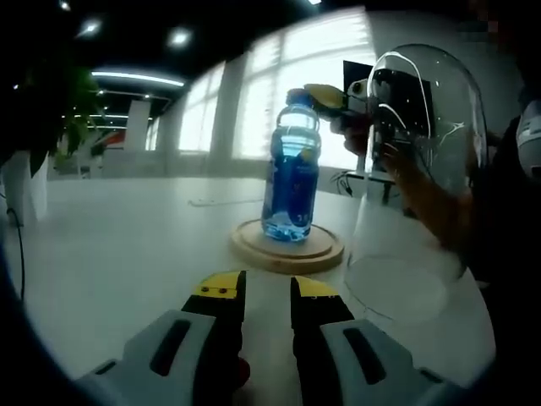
Input: From where the camera stands, is the point at 236,101 or the point at 270,109 closer?
Output: The point at 270,109.
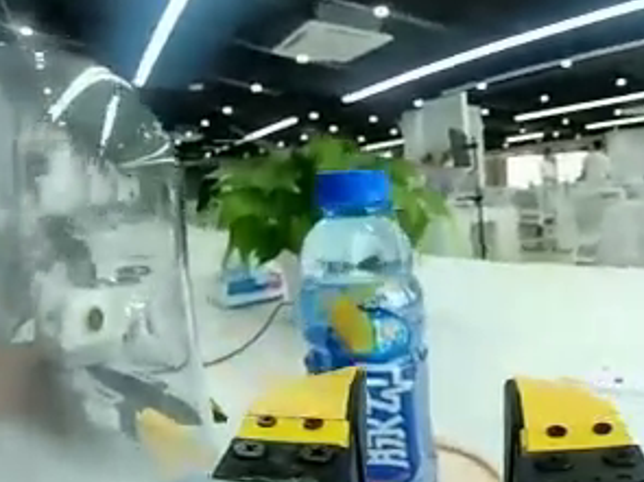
Input: From where the camera stands, is the point at 568,332 or the point at 522,114 closer?
Output: The point at 568,332.
